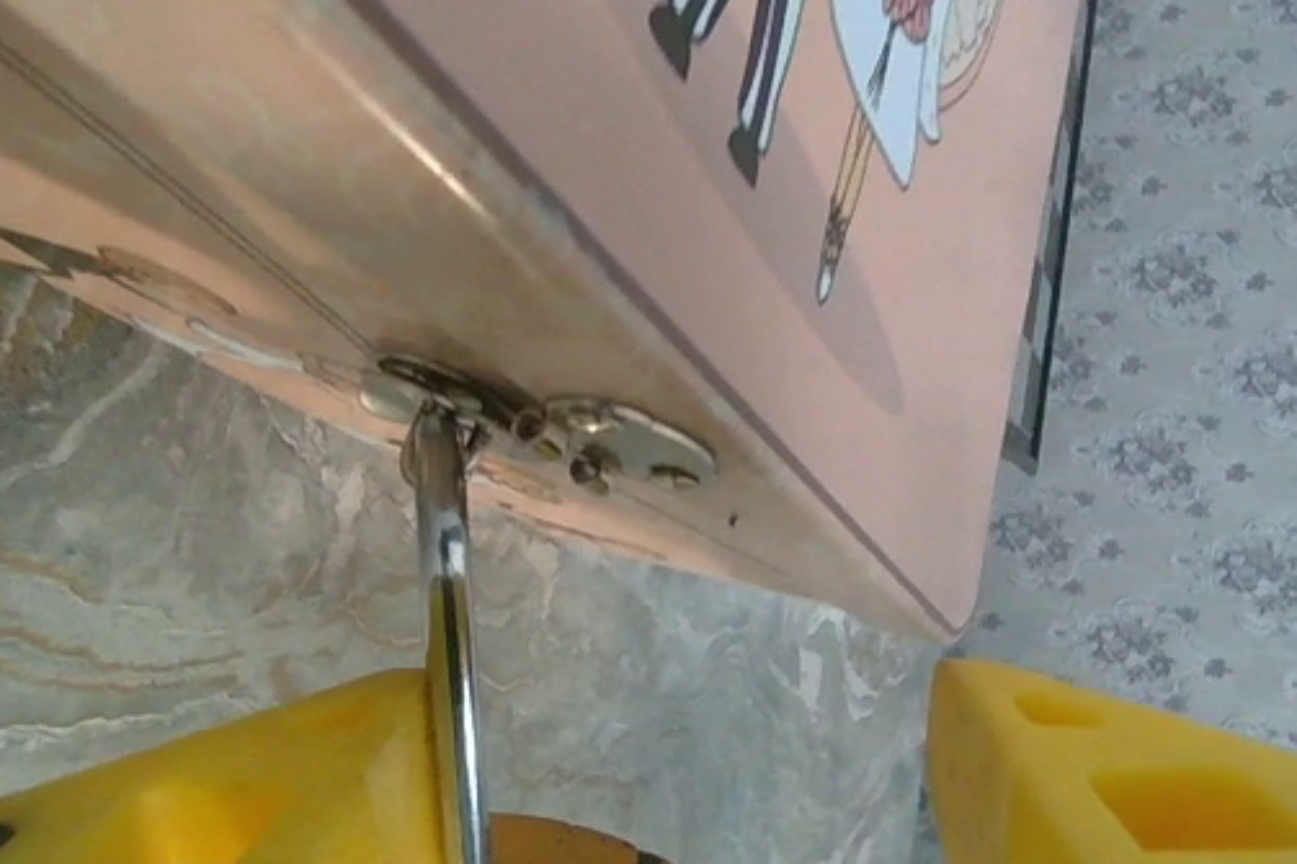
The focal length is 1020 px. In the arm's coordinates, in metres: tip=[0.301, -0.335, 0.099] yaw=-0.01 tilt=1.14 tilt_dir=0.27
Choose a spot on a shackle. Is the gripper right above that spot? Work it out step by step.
Shackle: pixel (452, 622)
Where the gripper would land: (117, 563)
Error right in the image ≈ -0.012 m, after correcting for the viewing angle (in raw pixels, the point is right of the landing spot)
Error up in the image ≈ 0.012 m, after correcting for the viewing angle (in raw pixels, the point is below the landing spot)
Image right, in the arm's axes = (cos(yaw), sin(yaw)) = (cos(-0.01), sin(-0.01)) = (1.000, -0.010)
Image up, in the arm's axes = (-sin(yaw), cos(yaw)) = (0.010, 1.000)
Move = error right × image right + error up × image up = -0.012 × (1.000, -0.010) + 0.012 × (0.010, 1.000) = (-0.012, 0.012) m
Target = tip + move = (0.301, -0.335) + (-0.012, 0.012) = (0.289, -0.323) m
Length of the move = √((-0.012)² + 0.012²) = 0.017 m
Lined up (within 0.02 m)? 0.017 < 0.02, so yes
